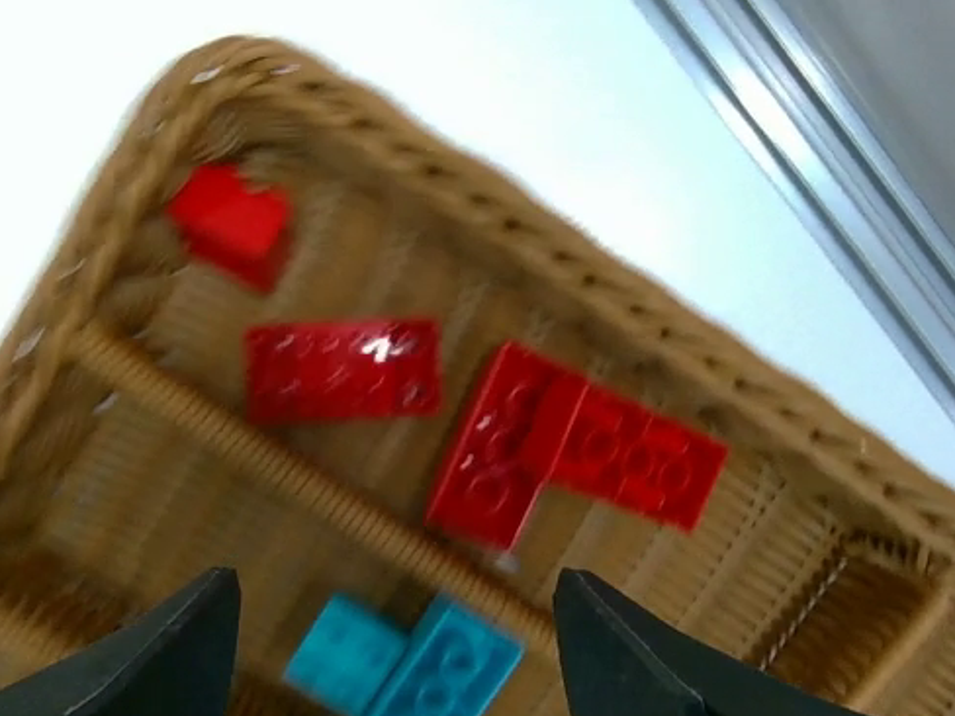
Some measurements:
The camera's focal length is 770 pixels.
Q: For moving the red lego at (x=231, y=223) to the wicker tray at (x=102, y=472), state the direction in the image: up or down.
A: down
Q: Please say which way the red lego at (x=231, y=223) must be moved horizontally for it to be centred in this photo.
A: right
Q: Hey, quick question: would the red lego at (x=231, y=223) be narrow enough for the gripper if the fingers open to 1.9 cm?
A: no
Q: Horizontal centring check: should the wicker tray at (x=102, y=472) move left or right, with the camera held still?
A: right
